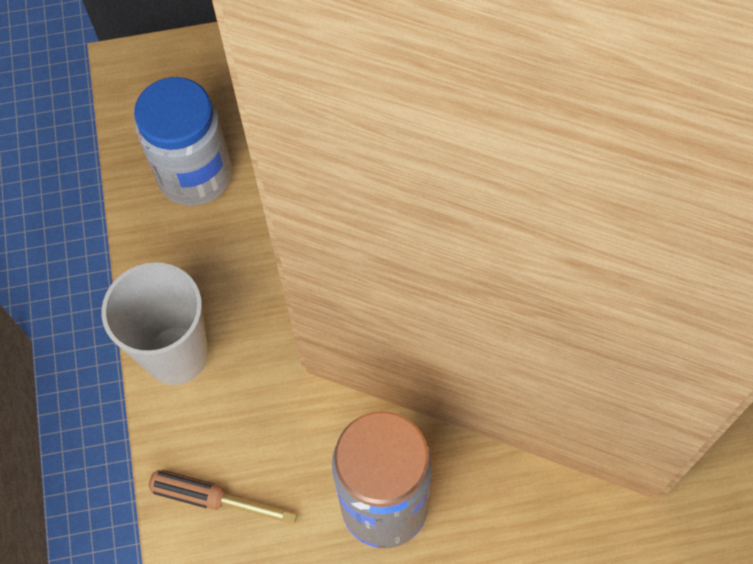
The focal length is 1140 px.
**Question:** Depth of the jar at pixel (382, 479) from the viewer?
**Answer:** 73.5 centimetres

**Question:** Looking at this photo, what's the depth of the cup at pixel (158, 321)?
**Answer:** 91.8 centimetres

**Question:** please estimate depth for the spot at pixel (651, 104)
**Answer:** 43.3 centimetres

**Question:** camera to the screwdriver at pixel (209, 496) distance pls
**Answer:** 86.4 centimetres

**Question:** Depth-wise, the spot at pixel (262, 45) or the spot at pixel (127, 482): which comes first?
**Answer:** the spot at pixel (262, 45)

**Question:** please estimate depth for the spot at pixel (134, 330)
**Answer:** 89.4 centimetres

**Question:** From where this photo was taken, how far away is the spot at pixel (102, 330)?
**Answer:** 167.3 centimetres

